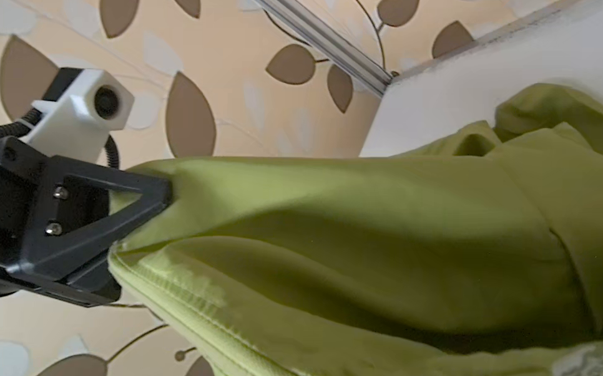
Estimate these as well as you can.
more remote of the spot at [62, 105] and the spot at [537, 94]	the spot at [537, 94]
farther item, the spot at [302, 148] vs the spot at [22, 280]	the spot at [302, 148]
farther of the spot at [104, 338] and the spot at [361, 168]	the spot at [104, 338]
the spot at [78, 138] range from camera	31.0 centimeters
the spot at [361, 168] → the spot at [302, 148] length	58.1 centimeters
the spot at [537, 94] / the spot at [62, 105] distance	41.0 centimeters
